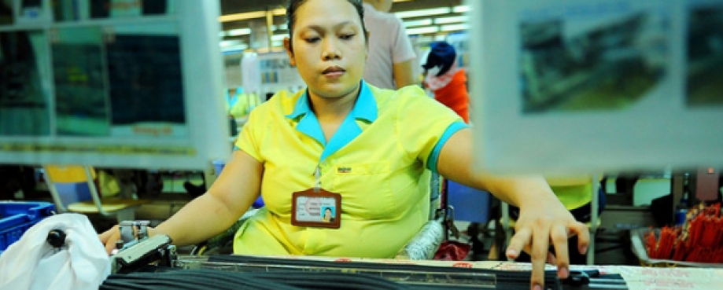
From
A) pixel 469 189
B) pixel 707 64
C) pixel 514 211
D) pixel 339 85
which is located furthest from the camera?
pixel 514 211

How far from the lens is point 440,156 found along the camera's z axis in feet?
3.91

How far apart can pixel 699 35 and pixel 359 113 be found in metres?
0.93

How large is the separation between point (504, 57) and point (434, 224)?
0.99m

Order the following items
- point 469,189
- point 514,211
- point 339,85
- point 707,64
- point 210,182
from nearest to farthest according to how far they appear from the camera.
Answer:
1. point 707,64
2. point 339,85
3. point 210,182
4. point 469,189
5. point 514,211

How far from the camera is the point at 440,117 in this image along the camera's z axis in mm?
1214

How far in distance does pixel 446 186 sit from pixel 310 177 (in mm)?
784

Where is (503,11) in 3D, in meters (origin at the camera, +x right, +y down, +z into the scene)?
(0.09, -0.08, 0.32)

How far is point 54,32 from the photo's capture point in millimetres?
401

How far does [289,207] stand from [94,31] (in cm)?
84

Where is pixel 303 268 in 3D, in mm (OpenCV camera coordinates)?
(-85, 180, 766)

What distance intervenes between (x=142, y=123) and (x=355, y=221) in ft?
2.67

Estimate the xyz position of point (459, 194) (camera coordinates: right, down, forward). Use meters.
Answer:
(0.36, 0.18, 1.91)

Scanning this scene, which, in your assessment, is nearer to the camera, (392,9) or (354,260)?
(354,260)

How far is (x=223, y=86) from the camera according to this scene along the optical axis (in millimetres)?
388

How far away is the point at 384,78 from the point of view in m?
2.04

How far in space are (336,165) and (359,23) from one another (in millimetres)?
313

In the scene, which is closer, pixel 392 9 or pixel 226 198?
pixel 226 198

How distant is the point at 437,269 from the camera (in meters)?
0.74

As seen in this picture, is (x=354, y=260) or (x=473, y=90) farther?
(x=354, y=260)

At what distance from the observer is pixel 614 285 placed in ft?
2.31

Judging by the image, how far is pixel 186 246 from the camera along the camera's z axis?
121 centimetres

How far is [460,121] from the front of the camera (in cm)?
122
